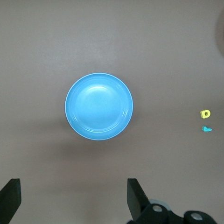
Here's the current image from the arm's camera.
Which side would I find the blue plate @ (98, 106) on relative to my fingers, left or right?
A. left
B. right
B
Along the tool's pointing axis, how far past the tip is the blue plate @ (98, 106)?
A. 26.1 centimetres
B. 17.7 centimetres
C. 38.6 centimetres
C
